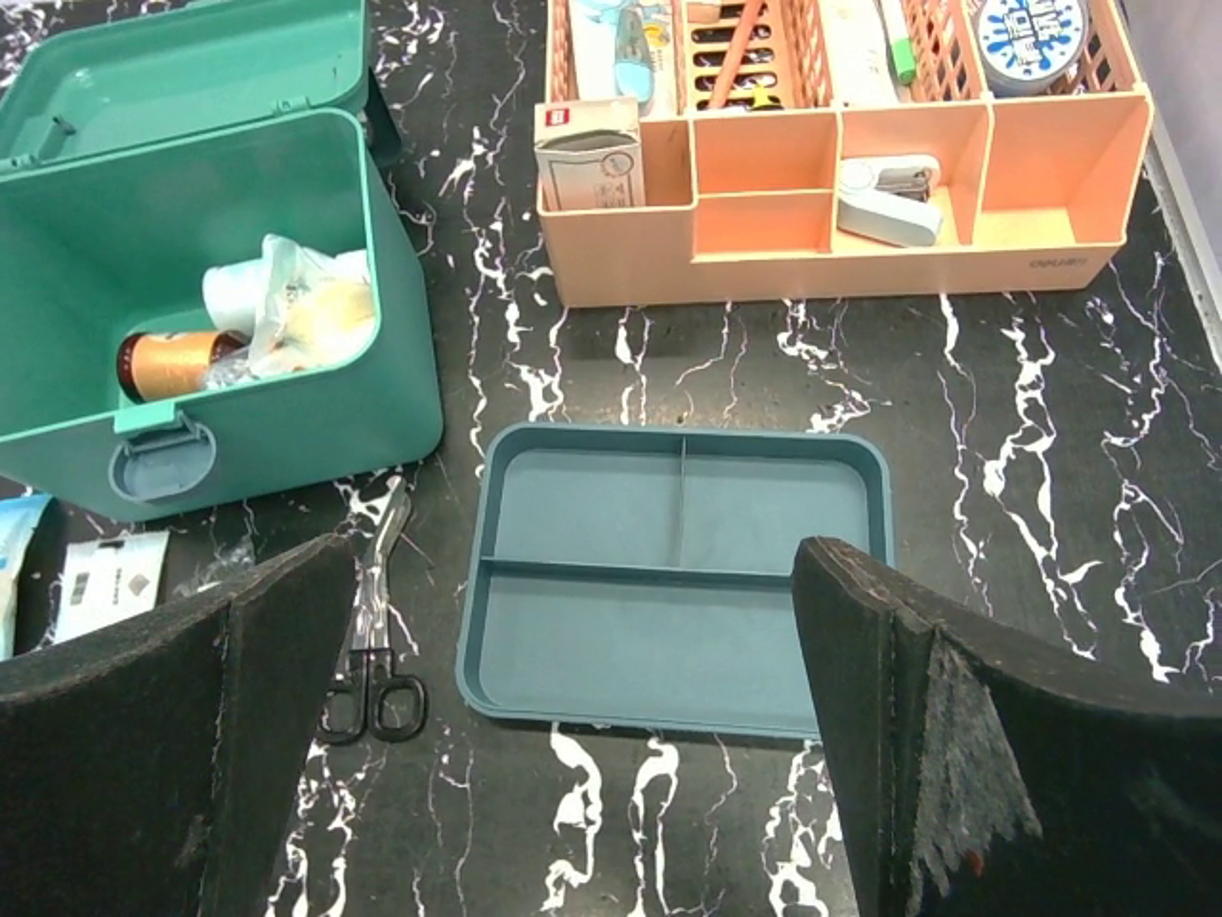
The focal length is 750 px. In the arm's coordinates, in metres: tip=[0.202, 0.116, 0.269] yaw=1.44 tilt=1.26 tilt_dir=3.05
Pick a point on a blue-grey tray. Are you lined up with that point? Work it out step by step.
Blue-grey tray: at (634, 553)
Where the gripper would land if it went straight down: (645, 682)
Gap right in the image: about -0.005 m
Gap up in the image: about 0.069 m
Image right, in the arm's axes = (cos(yaw), sin(yaw)) = (cos(1.44), sin(1.44)) = (0.130, 0.991)
Image up, in the arm's axes = (-sin(yaw), cos(yaw)) = (-0.991, 0.130)
Move = gap right * image right + gap up * image up = -0.005 * (0.130, 0.991) + 0.069 * (-0.991, 0.130) = (-0.069, 0.004) m
Goal = tip + move = (0.202, 0.116) + (-0.069, 0.004) = (0.133, 0.120) m
Length of the move = sqrt((-0.069)^2 + 0.004^2) = 0.069 m
Lined up (within 0.02 m)? 0.069 >= 0.02, so no
